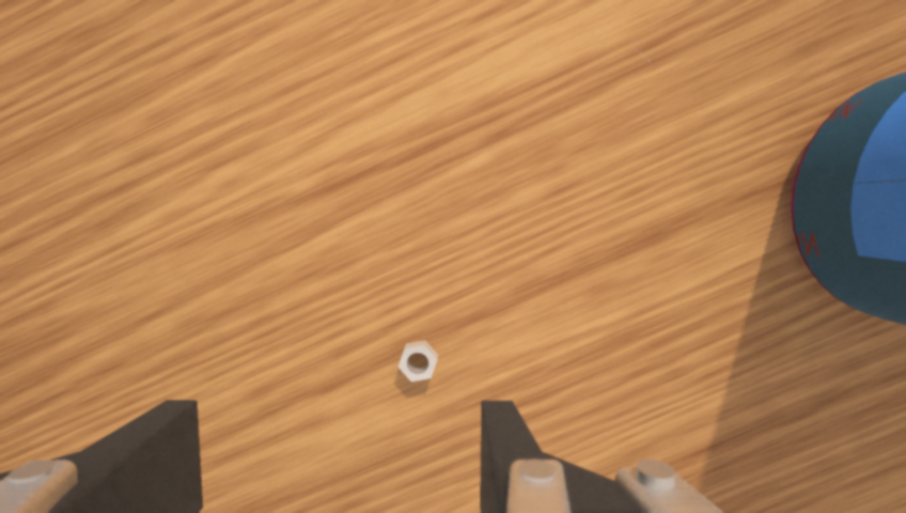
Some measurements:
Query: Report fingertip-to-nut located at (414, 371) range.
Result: 0.046 metres.
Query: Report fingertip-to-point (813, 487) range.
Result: 0.140 metres.
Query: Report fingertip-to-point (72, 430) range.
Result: 0.107 metres.
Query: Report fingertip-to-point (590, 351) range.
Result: 0.077 metres.
